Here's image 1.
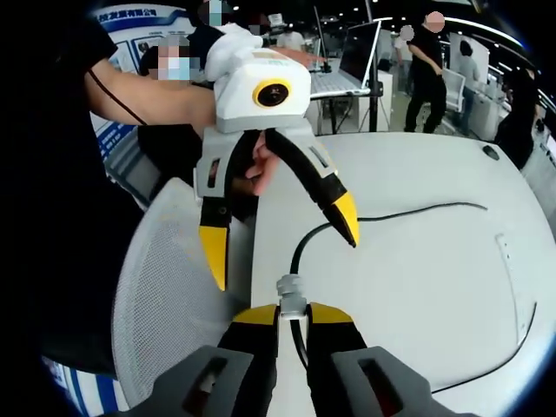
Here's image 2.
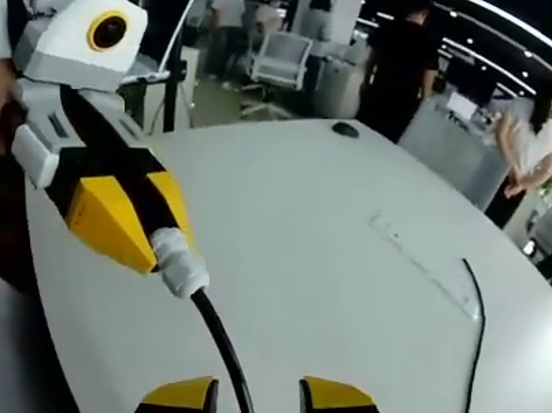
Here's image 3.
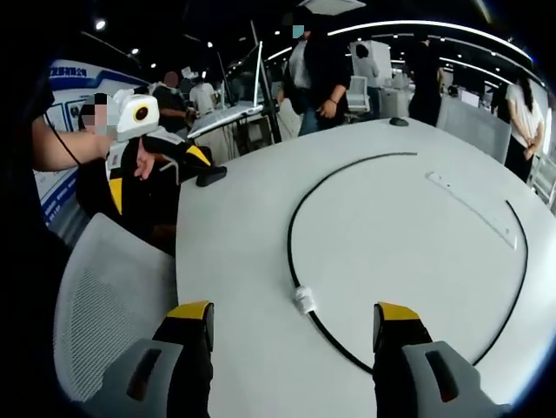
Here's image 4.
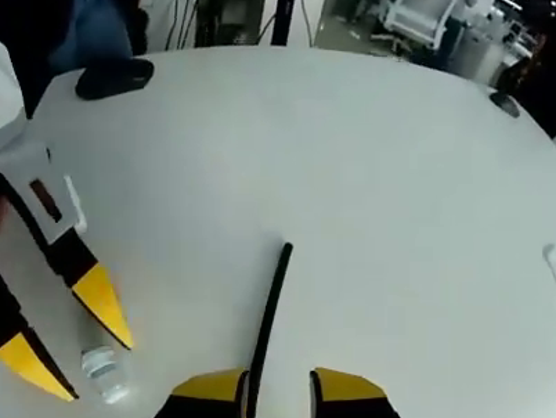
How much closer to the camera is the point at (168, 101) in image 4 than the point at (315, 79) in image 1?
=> 27.0 centimeters
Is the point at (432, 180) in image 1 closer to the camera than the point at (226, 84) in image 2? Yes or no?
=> Yes
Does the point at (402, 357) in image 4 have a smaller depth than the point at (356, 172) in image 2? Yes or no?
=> Yes
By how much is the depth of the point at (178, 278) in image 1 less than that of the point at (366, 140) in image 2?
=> 74.7 centimeters
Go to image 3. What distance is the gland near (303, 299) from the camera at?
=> 19.7 centimeters
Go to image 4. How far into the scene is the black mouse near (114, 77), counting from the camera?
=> 26.9 centimeters
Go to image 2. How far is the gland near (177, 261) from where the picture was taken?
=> 11.6 centimeters
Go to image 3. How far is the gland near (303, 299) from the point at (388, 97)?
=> 363.9 centimeters
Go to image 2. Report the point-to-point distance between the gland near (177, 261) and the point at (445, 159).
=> 116.2 centimeters
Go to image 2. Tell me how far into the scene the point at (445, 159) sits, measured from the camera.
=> 100.3 centimeters
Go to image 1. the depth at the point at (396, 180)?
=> 37.5 centimeters
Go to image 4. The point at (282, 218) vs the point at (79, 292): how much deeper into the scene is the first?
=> 10.0 centimeters
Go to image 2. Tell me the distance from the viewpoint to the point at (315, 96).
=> 352.2 centimeters
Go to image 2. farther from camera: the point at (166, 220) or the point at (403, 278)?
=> The point at (403, 278)
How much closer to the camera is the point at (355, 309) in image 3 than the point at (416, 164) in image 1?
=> 20.9 centimeters
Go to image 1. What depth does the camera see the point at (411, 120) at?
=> 197.8 centimeters
